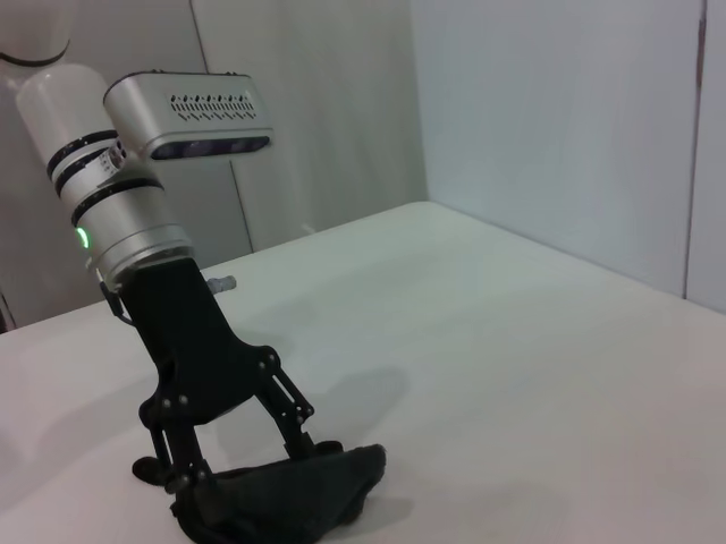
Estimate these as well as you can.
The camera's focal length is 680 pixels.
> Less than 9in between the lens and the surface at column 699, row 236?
No.
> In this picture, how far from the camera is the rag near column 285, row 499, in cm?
39.4cm.
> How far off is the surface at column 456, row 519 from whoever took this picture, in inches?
15.9in.
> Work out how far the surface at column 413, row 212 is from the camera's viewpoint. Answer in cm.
87.7cm.
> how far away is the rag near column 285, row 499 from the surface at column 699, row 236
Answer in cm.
38.6cm.
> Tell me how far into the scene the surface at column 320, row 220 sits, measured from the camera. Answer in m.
1.625m.
